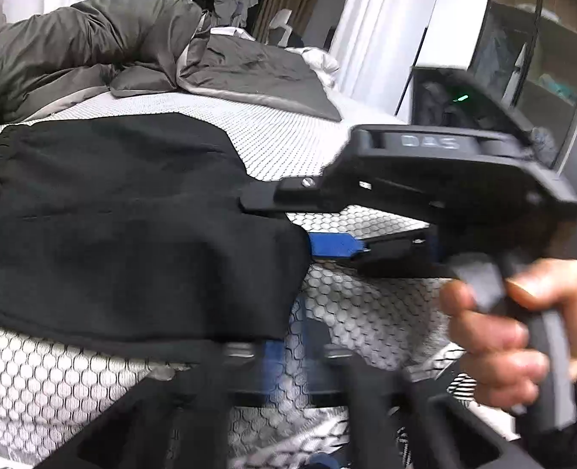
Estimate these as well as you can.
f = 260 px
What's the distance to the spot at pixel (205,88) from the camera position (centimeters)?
Depth: 64.2 centimeters.
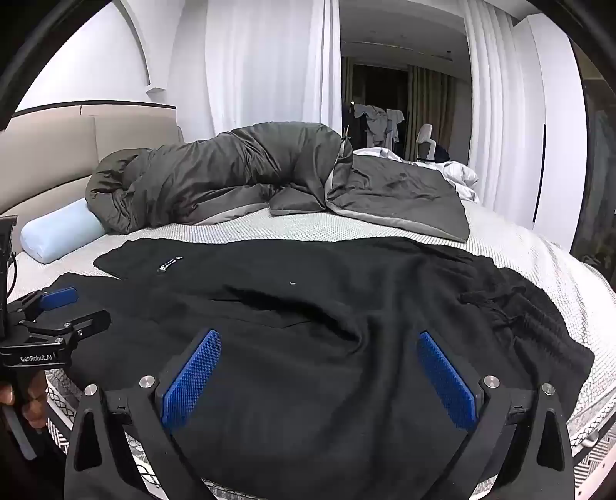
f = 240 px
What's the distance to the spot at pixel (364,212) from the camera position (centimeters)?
Depth: 66.3 centimeters.
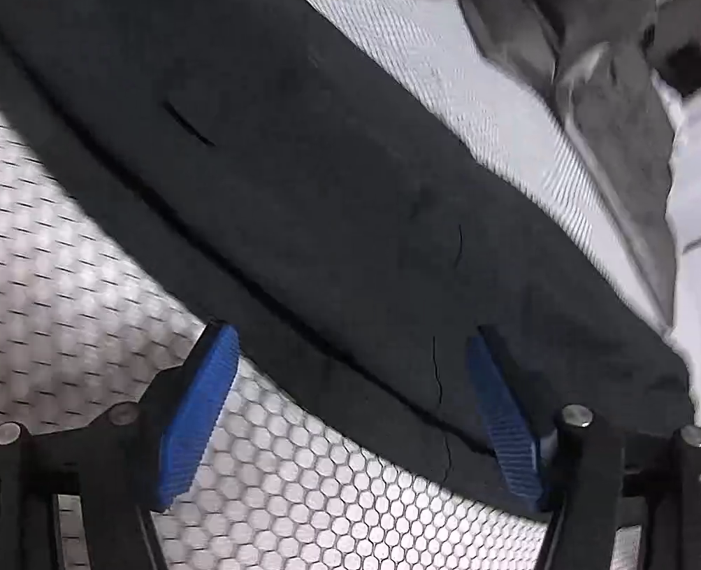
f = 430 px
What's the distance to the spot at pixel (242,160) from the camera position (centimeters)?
Depth: 19.0 centimeters.
